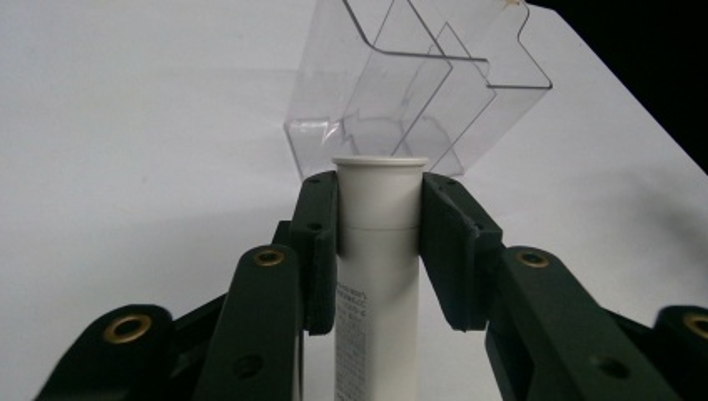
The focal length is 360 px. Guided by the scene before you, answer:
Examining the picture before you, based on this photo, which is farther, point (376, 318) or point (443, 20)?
point (443, 20)

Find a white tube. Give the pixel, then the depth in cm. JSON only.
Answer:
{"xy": [378, 249], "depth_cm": 9.9}

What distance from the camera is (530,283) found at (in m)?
0.066

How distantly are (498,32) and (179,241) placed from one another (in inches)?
8.55

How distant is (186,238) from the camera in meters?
0.178

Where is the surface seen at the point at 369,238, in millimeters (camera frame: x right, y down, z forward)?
(4, 10, 99)

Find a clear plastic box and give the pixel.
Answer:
(418, 92)

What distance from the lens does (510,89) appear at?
186 mm

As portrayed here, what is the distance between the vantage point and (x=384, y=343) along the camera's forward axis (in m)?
0.102

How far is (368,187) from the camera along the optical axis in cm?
9.7

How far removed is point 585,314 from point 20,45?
11.30 inches

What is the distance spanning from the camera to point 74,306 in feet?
0.485

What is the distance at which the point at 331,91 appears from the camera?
16.7 centimetres

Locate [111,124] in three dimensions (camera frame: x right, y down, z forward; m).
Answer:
(-0.132, -0.042, 0.196)

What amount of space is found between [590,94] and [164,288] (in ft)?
1.553

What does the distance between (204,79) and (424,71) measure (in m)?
0.153

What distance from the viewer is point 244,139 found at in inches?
8.68

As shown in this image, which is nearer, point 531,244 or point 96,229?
point 96,229

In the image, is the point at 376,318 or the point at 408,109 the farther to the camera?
the point at 408,109
